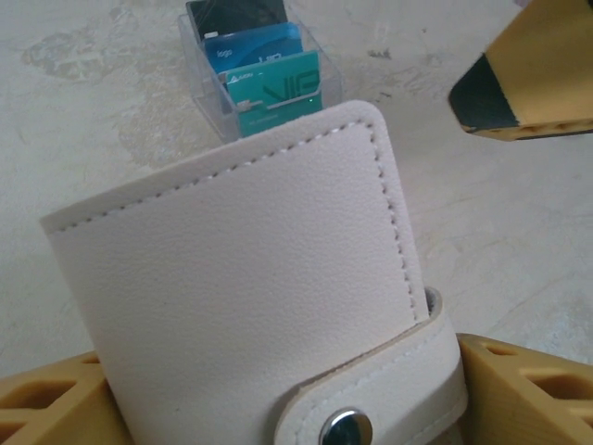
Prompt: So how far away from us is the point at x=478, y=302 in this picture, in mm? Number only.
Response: 257

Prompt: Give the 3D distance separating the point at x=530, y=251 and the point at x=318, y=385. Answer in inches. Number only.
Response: 11.7

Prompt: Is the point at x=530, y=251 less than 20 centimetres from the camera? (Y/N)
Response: N

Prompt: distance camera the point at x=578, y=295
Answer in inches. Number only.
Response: 10.8

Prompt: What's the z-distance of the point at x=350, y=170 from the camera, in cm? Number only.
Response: 6.1

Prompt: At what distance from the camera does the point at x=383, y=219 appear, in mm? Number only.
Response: 65

